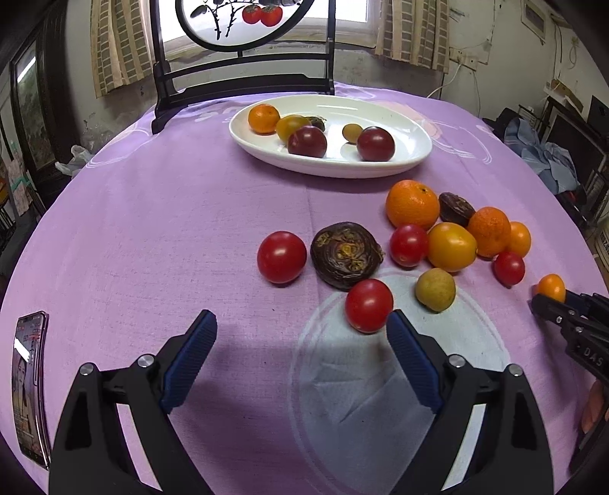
- the red tomato at [282, 253] est. width: 0.029 meters
